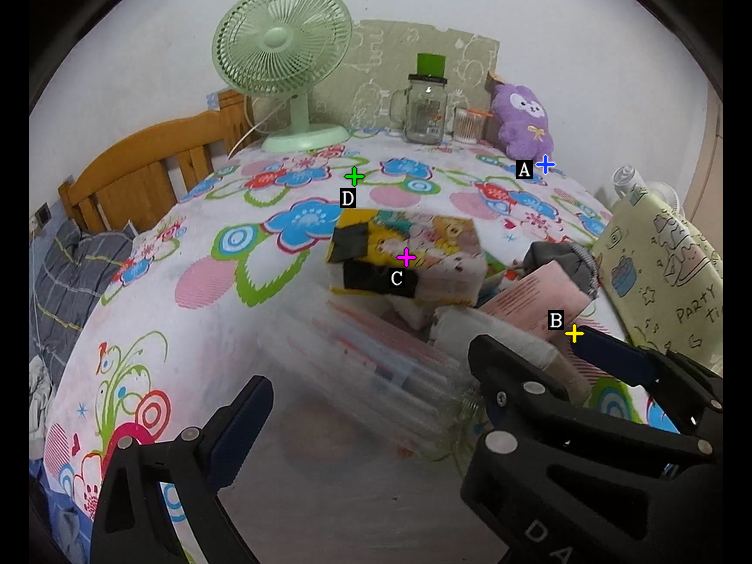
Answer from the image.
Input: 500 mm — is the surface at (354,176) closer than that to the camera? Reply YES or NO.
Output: YES
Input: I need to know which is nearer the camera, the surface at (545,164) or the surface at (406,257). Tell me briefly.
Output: The surface at (406,257).
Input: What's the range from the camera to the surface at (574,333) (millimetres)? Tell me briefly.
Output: It's roughly 130 mm from the lens.
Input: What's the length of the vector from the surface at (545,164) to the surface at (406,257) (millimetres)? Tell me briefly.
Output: Roughly 536 mm.
